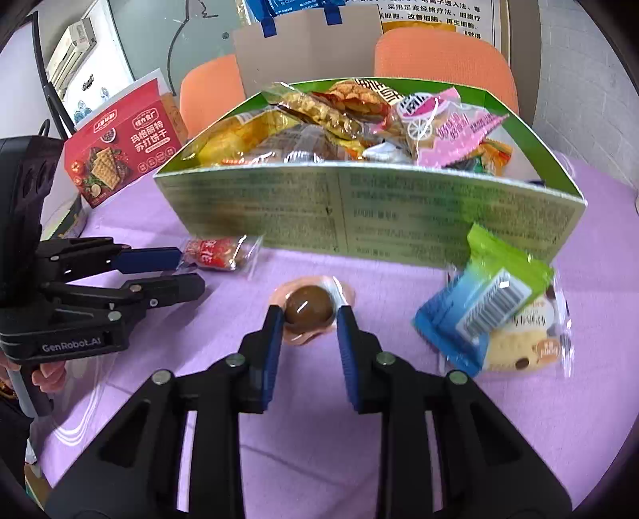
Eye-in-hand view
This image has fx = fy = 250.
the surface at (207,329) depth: 5.5 in
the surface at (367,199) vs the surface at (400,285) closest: The surface at (367,199)
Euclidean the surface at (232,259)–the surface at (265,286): 1.1 in
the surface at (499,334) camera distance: 3.5 in
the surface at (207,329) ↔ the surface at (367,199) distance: 4.8 in
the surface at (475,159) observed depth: 4.7 in
